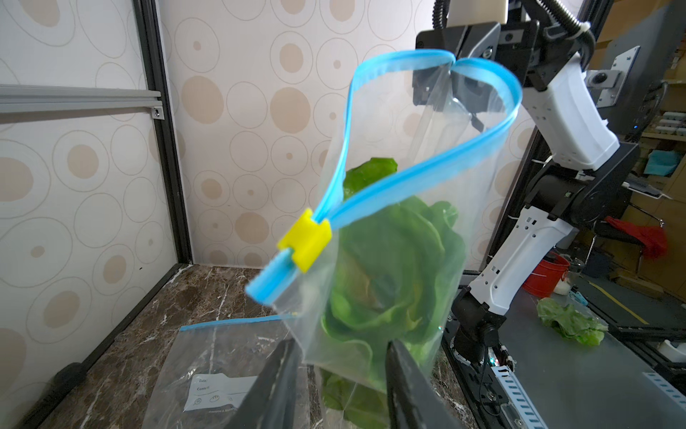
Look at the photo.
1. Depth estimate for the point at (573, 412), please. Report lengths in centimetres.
Its depth is about 45.8 centimetres.
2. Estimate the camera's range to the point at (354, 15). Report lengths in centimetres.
Depth: 56.1 centimetres.
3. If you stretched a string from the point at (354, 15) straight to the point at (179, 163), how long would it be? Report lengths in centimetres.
Best guess: 58.6 centimetres.
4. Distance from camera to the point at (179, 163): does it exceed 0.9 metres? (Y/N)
N
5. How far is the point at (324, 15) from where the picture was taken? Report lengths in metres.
About 0.559 metres.
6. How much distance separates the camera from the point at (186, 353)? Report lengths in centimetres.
About 47.2 centimetres from the camera.
